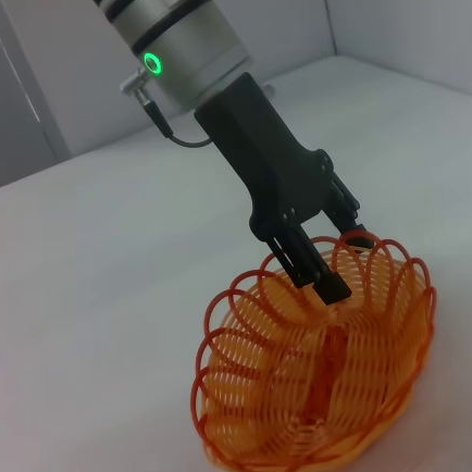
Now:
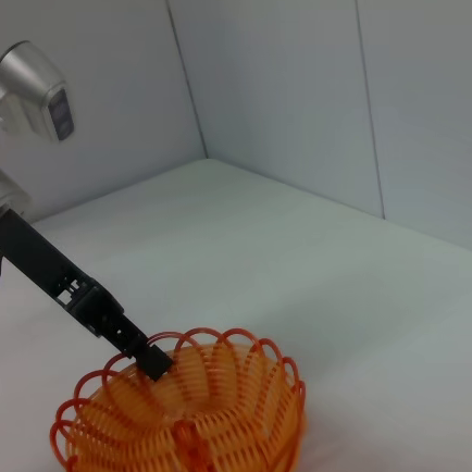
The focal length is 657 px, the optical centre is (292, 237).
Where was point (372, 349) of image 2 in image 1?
out of view
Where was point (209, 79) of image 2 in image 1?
out of view
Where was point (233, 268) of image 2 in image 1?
[371, 165]
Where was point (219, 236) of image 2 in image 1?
[354, 133]
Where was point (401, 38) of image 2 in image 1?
out of view
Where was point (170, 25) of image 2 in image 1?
out of view
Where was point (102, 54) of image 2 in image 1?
out of view
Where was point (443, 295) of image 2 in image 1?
out of view
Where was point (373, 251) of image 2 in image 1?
out of view
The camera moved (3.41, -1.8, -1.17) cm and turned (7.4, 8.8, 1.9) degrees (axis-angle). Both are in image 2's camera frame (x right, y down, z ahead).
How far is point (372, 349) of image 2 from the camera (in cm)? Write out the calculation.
Match in image 1: out of view, so can't triangulate
Depth by eye ≈ 47.6 cm
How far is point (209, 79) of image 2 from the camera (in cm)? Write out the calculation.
Match in image 1: out of view, so can't triangulate
Depth by eye ≈ 86.6 cm
